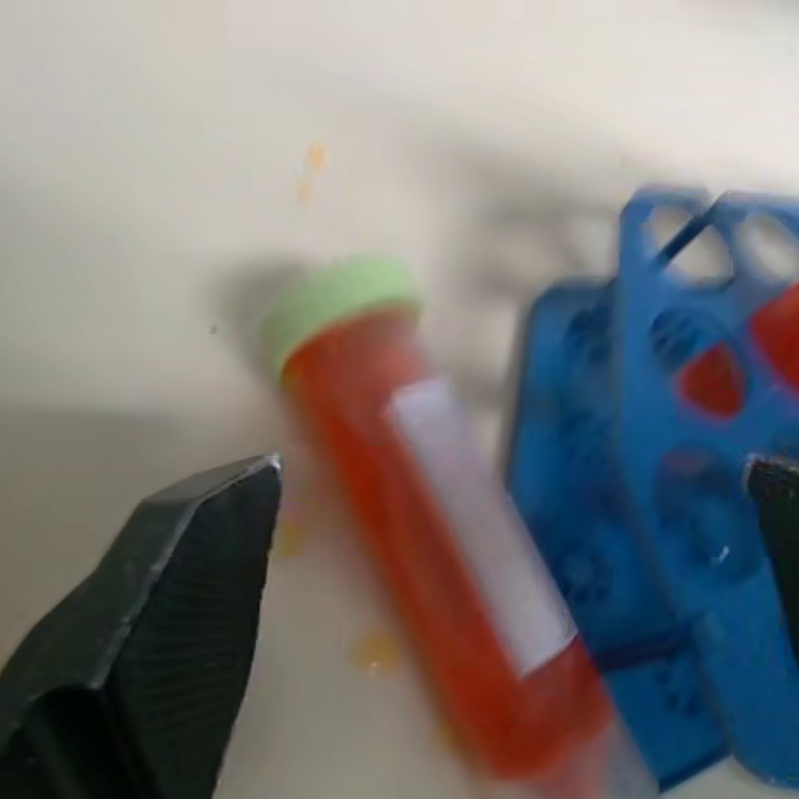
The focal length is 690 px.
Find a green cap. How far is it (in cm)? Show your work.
Pixel: (357, 286)
Endpoints: (261, 340), (407, 271)
Size in the image = sqrt((407 - 261)**2 + (340 - 271)**2) = 161 px
Physical size ~ 3.7 cm
Depth = focal length * physical size / size in the image = 690 * 3.7 / 161 = 15.9 cm
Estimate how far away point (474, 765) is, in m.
0.133
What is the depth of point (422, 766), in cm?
12.7
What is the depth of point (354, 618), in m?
0.135
